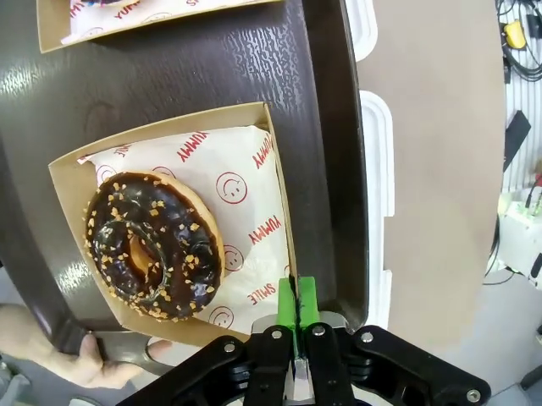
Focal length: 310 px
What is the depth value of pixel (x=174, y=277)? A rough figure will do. Approximately 15 cm.
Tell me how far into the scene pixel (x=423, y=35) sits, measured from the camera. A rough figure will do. Maybe 35 cm.
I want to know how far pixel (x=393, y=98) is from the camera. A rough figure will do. Its depth is about 38 cm.
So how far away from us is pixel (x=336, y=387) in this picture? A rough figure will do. 7 cm from the camera.
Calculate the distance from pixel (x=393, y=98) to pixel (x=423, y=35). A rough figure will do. That's roughly 11 cm.
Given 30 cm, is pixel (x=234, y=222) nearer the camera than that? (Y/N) Y
